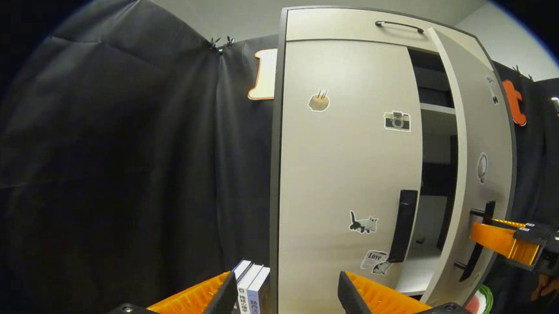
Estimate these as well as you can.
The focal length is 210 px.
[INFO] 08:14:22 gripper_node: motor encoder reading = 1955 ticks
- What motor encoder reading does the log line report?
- 1955 ticks
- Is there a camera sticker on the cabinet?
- Yes, there is.
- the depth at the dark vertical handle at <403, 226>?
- 0.261 m
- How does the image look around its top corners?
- The top corners are darkened with a bluish rim, as with a wide-angle lens.
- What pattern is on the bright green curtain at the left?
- The curtain is black and looks plain, not green.
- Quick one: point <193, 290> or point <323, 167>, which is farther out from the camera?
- point <323, 167>
